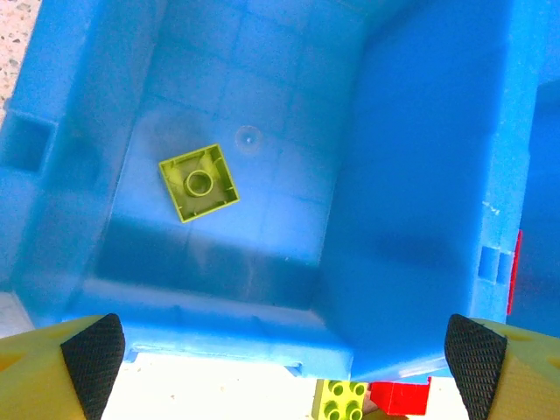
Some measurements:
How far back from the lens is the lone green brick @ [199, 183]?
A) 112 mm
B) 180 mm
B

Which is more close to camera, the surface at [551, 199] or the surface at [514, 118]?
A) the surface at [514, 118]
B) the surface at [551, 199]
A

I'm trying to figure out if the surface at [79, 139] or the surface at [297, 23] is closer to the camera. Which?
A) the surface at [297, 23]
B) the surface at [79, 139]
B

Between the surface at [259, 169] and the surface at [58, 286], what's closest to the camera?
A) the surface at [58, 286]
B) the surface at [259, 169]
A

Next, the distance between the lone green brick @ [199, 183] and the surface at [58, 286].
A) 240 mm
B) 85 mm
C) 143 mm
B

